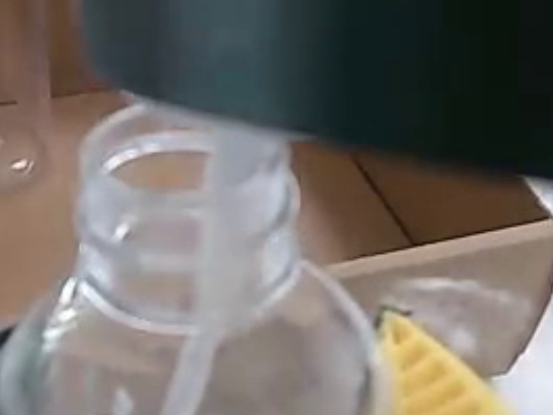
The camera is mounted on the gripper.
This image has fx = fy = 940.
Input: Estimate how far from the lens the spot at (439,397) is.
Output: 4.0 in
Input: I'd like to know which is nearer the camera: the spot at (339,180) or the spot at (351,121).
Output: the spot at (351,121)
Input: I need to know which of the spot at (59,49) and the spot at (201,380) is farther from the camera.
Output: the spot at (59,49)
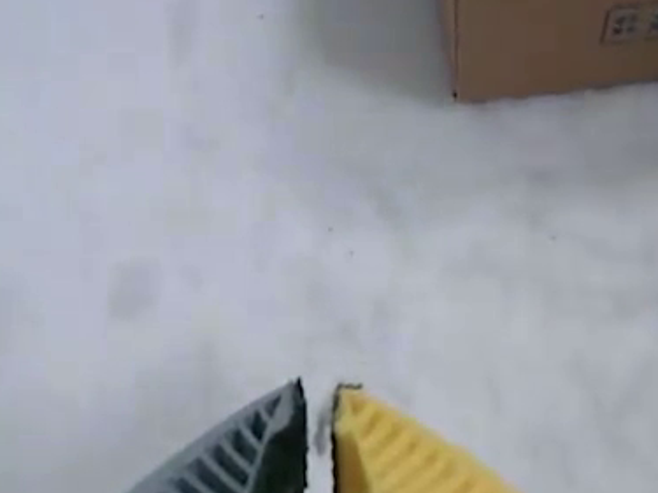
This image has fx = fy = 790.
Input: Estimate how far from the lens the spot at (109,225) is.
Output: 7.7 in
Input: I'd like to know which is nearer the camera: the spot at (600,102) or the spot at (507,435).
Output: the spot at (507,435)
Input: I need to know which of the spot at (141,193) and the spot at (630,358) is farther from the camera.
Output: the spot at (141,193)
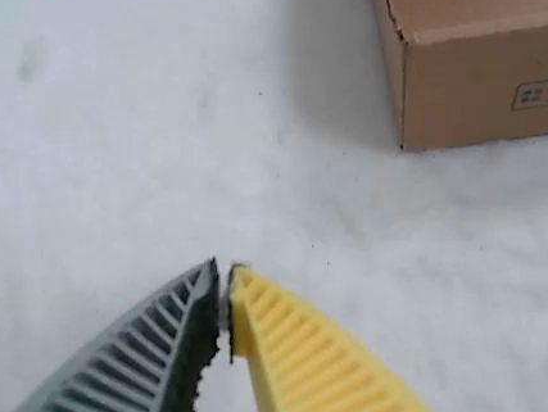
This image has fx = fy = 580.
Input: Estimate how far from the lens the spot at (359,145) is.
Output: 7.9 in
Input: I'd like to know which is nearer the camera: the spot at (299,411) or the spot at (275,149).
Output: the spot at (299,411)
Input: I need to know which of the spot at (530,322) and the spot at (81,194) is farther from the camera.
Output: the spot at (81,194)
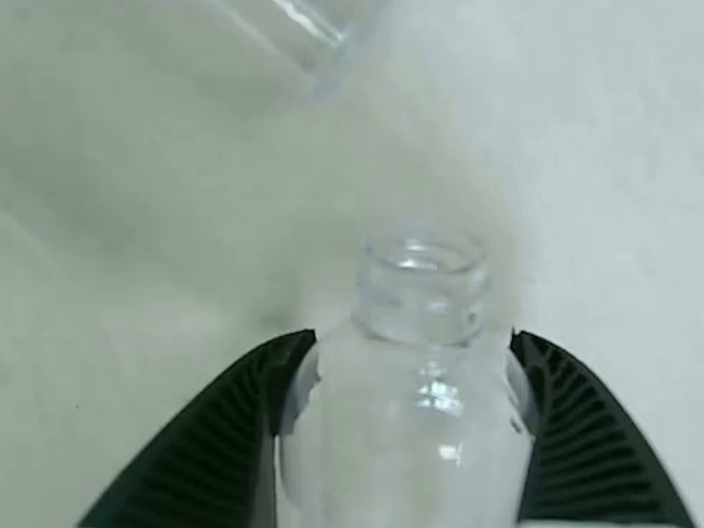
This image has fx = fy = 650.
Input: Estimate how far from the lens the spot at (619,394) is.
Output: 5.0 in
